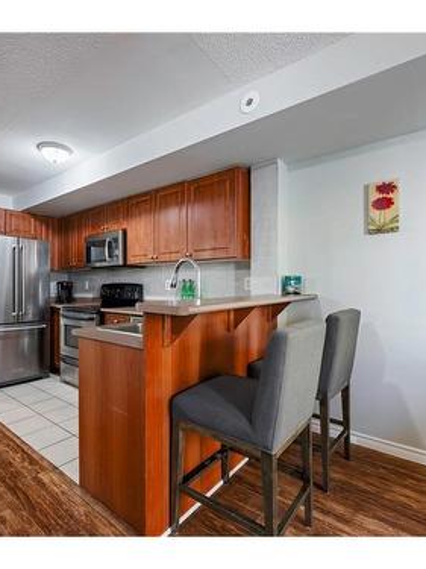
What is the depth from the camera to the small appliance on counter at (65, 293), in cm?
456.6
